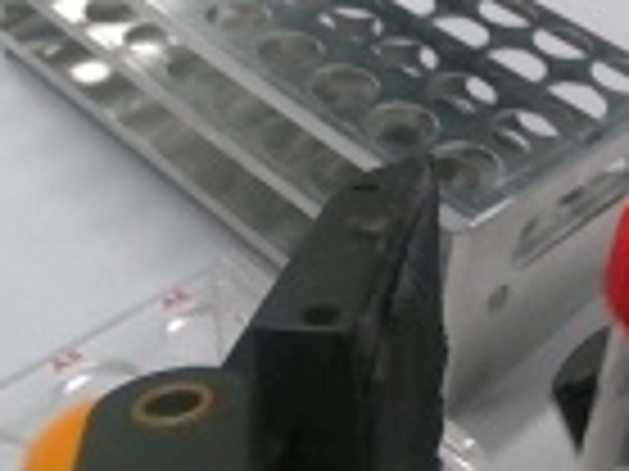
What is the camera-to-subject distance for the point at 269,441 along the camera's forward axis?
7.9 cm

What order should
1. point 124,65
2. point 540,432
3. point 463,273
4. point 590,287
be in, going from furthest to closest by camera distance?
1. point 124,65
2. point 590,287
3. point 540,432
4. point 463,273

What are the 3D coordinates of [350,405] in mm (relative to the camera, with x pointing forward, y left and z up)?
(79, -3, -13)

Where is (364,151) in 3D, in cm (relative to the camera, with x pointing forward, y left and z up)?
(25.7, -1.3, 2.2)

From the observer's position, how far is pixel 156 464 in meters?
0.069

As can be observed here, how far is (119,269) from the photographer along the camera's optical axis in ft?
1.088

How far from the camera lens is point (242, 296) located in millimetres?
222

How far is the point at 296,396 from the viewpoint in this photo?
8.0cm

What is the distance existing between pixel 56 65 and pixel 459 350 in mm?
200

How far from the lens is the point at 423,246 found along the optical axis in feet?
0.337

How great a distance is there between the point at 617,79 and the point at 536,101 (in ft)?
0.111

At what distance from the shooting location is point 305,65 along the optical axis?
28.6 centimetres

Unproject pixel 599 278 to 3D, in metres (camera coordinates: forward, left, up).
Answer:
(0.309, -0.092, -0.014)

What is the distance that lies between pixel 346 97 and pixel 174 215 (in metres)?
0.097

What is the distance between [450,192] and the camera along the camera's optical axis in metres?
0.244

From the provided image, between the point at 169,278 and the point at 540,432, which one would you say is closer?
the point at 540,432

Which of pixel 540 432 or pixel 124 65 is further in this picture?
pixel 124 65

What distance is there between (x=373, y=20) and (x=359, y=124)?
0.174 feet

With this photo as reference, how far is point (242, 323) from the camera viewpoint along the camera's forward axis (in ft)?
0.710

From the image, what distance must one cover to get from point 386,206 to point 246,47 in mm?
201

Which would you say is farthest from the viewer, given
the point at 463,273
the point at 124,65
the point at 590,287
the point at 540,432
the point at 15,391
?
the point at 124,65

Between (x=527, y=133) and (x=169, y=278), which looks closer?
(x=527, y=133)

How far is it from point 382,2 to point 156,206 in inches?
4.13
